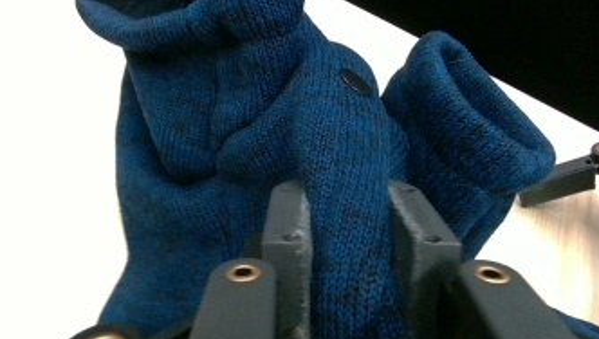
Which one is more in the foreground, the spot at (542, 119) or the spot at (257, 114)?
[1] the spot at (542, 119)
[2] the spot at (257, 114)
2
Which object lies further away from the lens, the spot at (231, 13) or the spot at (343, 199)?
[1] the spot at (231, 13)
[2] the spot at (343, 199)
1
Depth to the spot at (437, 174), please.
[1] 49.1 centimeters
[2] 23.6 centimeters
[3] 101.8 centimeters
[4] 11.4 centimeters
4
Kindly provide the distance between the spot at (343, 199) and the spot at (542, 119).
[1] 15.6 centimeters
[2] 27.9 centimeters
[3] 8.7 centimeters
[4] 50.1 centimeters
2
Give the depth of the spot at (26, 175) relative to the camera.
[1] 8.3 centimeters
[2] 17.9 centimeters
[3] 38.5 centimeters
2
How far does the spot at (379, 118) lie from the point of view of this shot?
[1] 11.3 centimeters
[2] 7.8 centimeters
1
